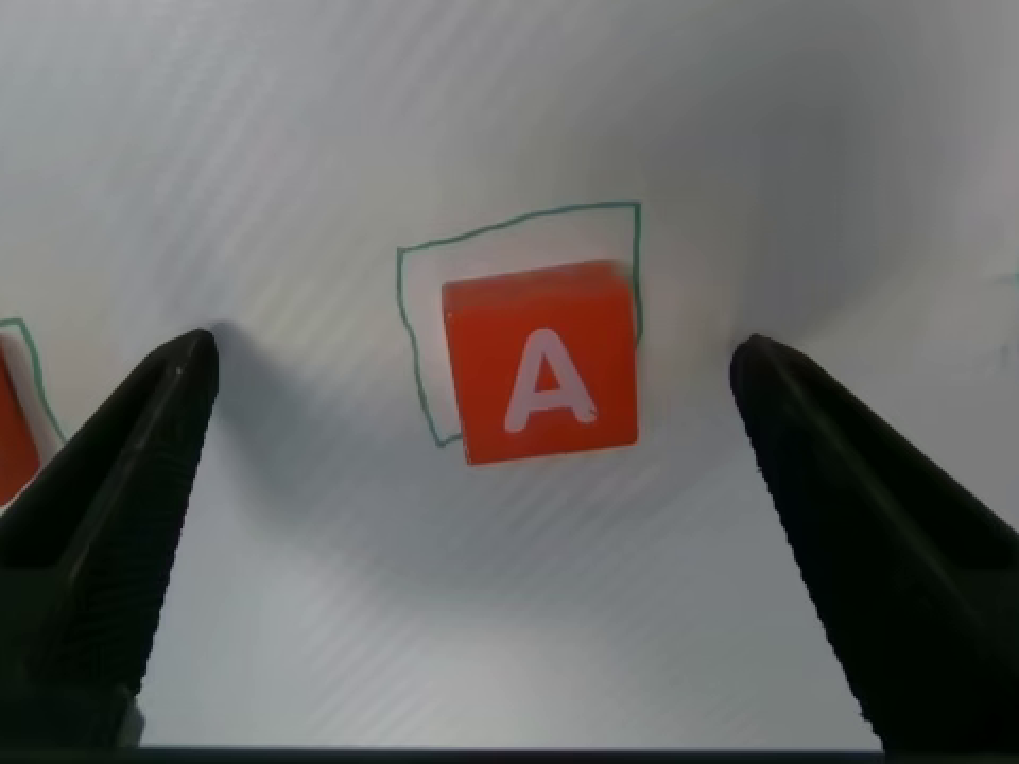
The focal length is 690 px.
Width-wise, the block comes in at 1.2 inches.
